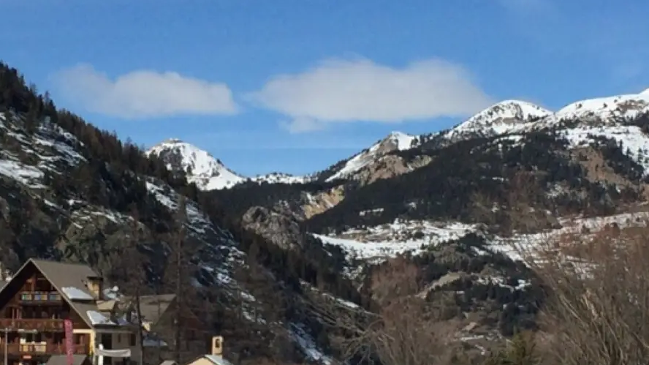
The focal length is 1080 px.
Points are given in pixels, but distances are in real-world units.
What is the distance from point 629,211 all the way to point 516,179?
9.00ft

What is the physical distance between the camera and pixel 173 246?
7406cm

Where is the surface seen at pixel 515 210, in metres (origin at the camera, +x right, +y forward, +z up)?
(4.49, 25.77, -0.67)

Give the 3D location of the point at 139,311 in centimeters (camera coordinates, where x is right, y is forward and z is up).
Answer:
(-1275, 7355, -887)

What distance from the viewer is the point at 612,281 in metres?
23.8

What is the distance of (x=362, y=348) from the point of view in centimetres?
3841

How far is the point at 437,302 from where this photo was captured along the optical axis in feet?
135

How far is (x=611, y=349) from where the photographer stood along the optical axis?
23939 mm

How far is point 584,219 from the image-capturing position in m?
26.5

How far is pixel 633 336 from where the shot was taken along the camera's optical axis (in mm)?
23698

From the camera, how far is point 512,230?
25978 millimetres

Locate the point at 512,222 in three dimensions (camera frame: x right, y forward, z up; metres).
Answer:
(4.48, 26.05, -0.97)

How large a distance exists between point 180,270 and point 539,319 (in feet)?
156

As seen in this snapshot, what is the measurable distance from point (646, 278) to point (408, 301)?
1441 cm

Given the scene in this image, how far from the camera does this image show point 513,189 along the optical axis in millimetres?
26794

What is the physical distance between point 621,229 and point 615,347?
2.82 metres
